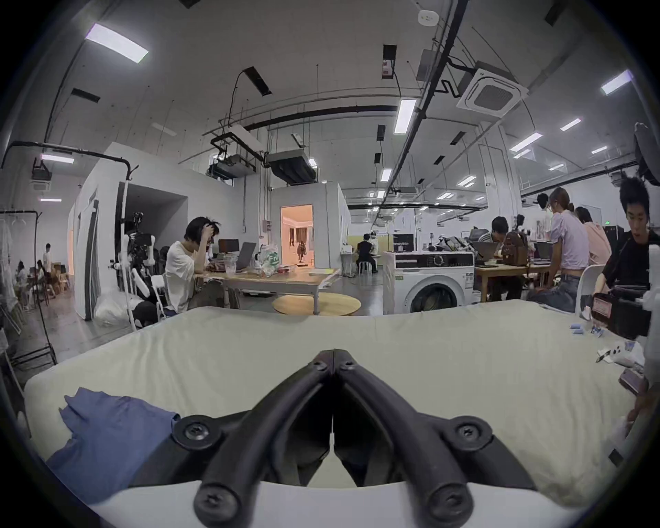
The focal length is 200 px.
Q1. Along the viewing direction, how far away is the spot at (x=350, y=350)? Reply in plain English.
A1. Its depth is about 1.9 feet.

Q2. How far away from the viewer does the spot at (x=384, y=207) sit? Reply in plain English.
A2. 24.6 feet.

Q3. How far does the spot at (x=215, y=361) lie from the point of view of this shot? Reply in plain English.
A3. 1.5 feet, roughly.

Q4. Compare the depth of the spot at (x=360, y=141) and the spot at (x=386, y=216). Which is farther? Reply in plain English.
A4. The spot at (x=386, y=216) is deeper.

Q5. Estimate how far the spot at (x=386, y=216) lies from the spot at (x=350, y=350) in the physical scene. Reply in plain English.
A5. Estimated: 25.2 feet.

